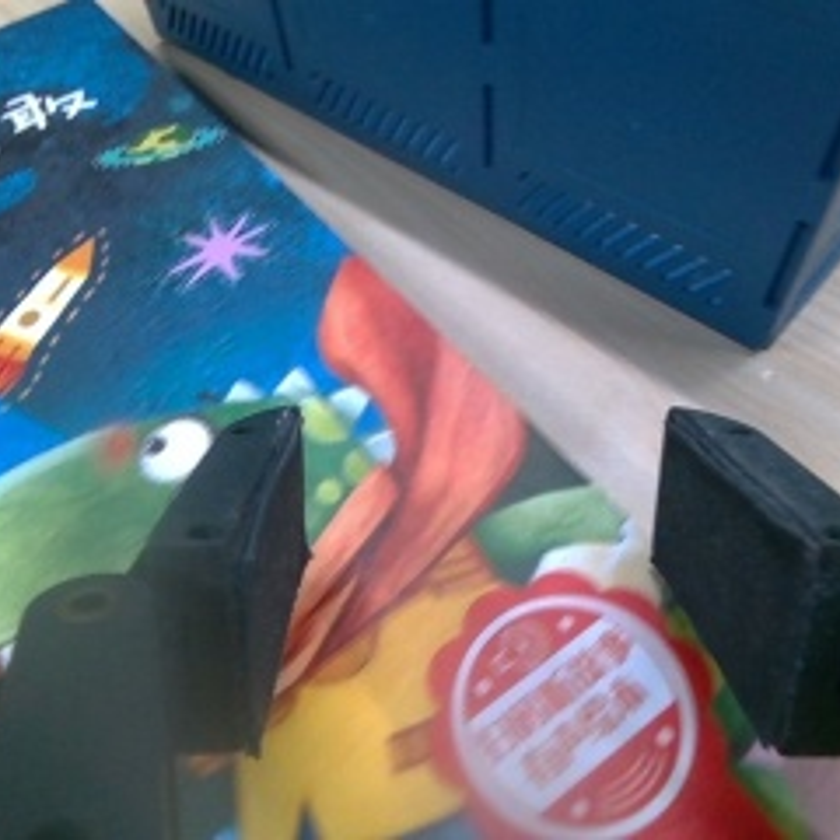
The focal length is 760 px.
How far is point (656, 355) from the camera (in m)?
0.186
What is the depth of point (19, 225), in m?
0.188
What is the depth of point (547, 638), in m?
0.104
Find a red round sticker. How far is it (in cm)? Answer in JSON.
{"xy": [593, 698], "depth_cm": 9.2}
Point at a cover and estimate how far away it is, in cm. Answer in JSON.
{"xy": [26, 264], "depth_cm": 18.0}
